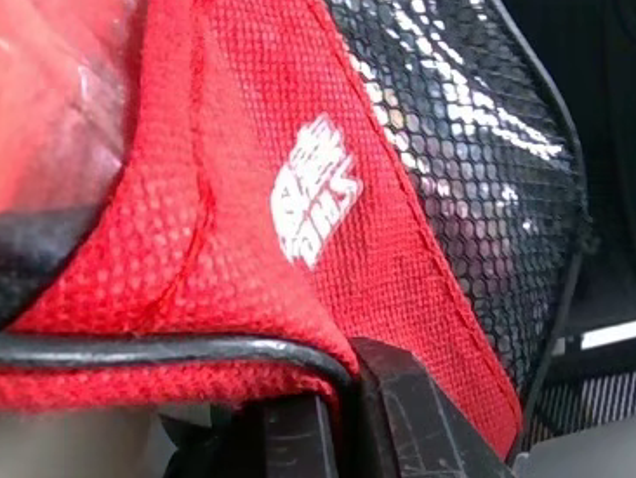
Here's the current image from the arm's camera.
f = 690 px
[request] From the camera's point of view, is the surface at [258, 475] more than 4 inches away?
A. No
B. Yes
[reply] A
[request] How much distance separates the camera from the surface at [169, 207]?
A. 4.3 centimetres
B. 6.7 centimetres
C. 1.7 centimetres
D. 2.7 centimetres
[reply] B
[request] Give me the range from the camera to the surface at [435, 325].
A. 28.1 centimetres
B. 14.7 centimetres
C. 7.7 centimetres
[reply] B
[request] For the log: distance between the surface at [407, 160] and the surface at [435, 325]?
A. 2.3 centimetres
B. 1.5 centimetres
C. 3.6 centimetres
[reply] C
